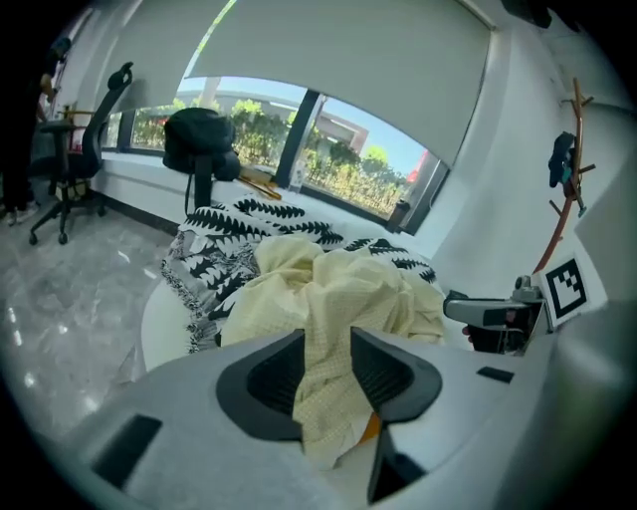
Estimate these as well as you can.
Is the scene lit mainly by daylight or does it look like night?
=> It looks like daytime, with bright daylight visible through the windows.
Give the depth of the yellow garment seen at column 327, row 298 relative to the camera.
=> About 18.9 centimetres
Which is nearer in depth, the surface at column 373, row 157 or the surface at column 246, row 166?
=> The surface at column 246, row 166
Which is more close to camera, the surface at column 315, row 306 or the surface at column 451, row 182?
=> The surface at column 315, row 306
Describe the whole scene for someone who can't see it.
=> A fisheye view shows a dark gripper closed around pale yellow fabric, with a black-and-white patterned cloth behind it. Beyond are windows with partly lowered blinds, a black bag by the sill and greenery outside. An office chair stands on a shiny grey floor to the left, and a wooden coat stand is on the right.
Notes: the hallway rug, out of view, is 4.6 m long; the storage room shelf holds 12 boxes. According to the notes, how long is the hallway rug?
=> 4.6 m
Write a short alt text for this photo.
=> Robot gripper holding pale yellow fabric indoors
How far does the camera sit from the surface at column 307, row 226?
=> About 38.5 centimetres
